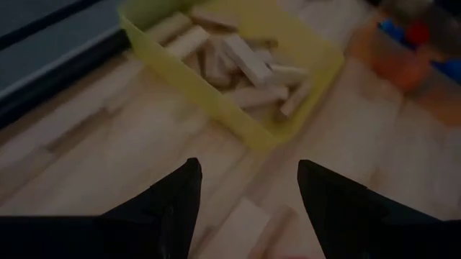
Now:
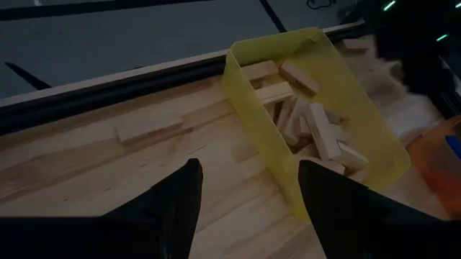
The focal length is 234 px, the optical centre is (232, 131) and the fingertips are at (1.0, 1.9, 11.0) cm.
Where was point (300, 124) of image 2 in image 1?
[225, 62]
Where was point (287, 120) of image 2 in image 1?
[212, 64]
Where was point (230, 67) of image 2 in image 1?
[134, 36]
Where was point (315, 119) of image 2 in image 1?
[235, 52]
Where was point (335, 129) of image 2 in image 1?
[262, 54]
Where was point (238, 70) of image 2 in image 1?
[142, 36]
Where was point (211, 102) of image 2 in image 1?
[132, 75]
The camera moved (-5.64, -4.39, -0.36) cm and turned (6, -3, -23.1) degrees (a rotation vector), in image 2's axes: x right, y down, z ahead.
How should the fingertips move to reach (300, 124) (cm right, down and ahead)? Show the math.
In image 1: (225, 62)
Lens distortion: small
Corrected for the turn = (225, 62) rotated by (-6, 3, 23.1) degrees = (259, 92)
Disparity in x = 259 - 300 = -41 px
Pixels from centre = 259 - 232 = 27 px
Depth = (focal length * move right - pixels from centre * move ahead) / disparity = (234 * (-5.64) - 27 * (-0.36)) / (-41) = (-1319.76 - (-9.72)) / (-41) = -1310.04 / (-41) = 32.0 cm
Right of the camera = (x - centre x) * depth / focal length = (300 - 232) * 32.0 / 234 = 9.3 cm
Down from the camera = (y - centre y) * depth / focal length = (124 - 131) * 32.0 / 234 = -1.0 cm
From the fingertips = (right, down, depth) - fingertips = (9.3, -1.0, 32.0) - (1.0, 1.9, 11.0) = (8.3, -2.9, 21.0) cm
Between the fingers? no
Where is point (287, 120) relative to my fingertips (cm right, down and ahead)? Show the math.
In image 1: (212, 64)
Lens distortion: small
Corrected for the turn = (212, 64) rotated by (-6, 3, 23.1) degrees = (247, 89)
Disparity in x = 247 - 287 = -40 px
Pixels from centre = 247 - 232 = 15 px
Depth = (focal length * move right - pixels from centre * move ahead) / disparity = (234 * (-5.64) - 15 * (-0.36)) / (-40) = (-1319.76 - (-5.4)) / (-40) = -1314.36 / (-40) = 32.9 cm
Right of the camera = (x - centre x) * depth / focal length = (287 - 232) * 32.9 / 234 = 7.7 cm
Down from the camera = (y - centre y) * depth / focal length = (120 - 131) * 32.9 / 234 = -1.5 cm
From the fingertips = (right, down, depth) - fingertips = (7.7, -1.5, 32.9) - (1.0, 1.9, 11.0) = (6.7, -3.4, 21.9) cm
Between the fingers? no
